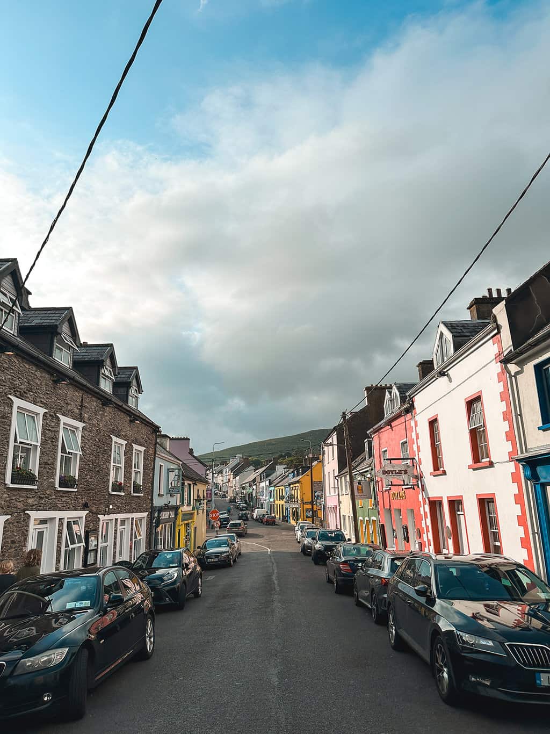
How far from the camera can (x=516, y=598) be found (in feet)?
22.6

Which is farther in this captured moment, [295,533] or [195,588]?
[295,533]

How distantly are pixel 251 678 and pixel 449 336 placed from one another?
12053 mm

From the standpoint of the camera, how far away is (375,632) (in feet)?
33.1

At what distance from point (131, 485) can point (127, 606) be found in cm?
1508

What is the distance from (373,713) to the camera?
5.59 metres

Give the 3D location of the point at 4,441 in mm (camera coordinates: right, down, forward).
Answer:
(-6456, 1785, 11953)

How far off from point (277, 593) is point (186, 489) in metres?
21.1

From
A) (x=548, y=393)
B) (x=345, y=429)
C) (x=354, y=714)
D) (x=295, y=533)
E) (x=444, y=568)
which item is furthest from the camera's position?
(x=295, y=533)

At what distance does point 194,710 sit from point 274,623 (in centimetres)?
563

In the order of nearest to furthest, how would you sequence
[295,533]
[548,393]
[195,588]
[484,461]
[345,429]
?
[548,393]
[484,461]
[195,588]
[345,429]
[295,533]

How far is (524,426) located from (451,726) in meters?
7.59

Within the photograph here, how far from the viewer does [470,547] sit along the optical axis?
14617mm

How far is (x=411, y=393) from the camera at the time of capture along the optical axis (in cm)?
1998

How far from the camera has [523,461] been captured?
11070 millimetres

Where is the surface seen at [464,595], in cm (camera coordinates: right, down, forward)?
(260, 314, 688)

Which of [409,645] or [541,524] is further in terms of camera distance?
[541,524]

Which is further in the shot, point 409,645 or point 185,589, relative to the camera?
point 185,589

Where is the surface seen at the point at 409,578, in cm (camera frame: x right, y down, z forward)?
(223, 352, 836)

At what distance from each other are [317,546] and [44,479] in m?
16.3

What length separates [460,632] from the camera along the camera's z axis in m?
5.77

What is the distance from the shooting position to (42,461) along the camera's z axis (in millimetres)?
13883

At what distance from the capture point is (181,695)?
635 cm
